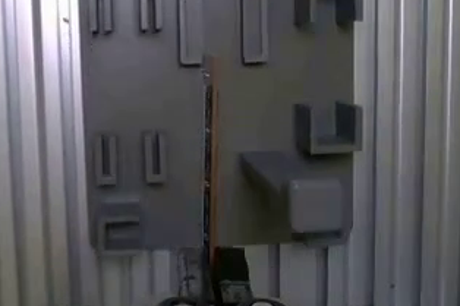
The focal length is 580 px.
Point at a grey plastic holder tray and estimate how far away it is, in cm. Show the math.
Pixel: (271, 22)
Edge pixels: (84, 108), (352, 103)
Size in the image = sqrt((352 - 84)^2 + (108 - 103)^2) = 268 px
True size: about 19.8 cm
Distance from the camera = focal length * true size / size in the image = 580 * 19.8 / 268 = 42.9 cm
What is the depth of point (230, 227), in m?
0.441
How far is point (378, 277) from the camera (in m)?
0.467
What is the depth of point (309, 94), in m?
0.441
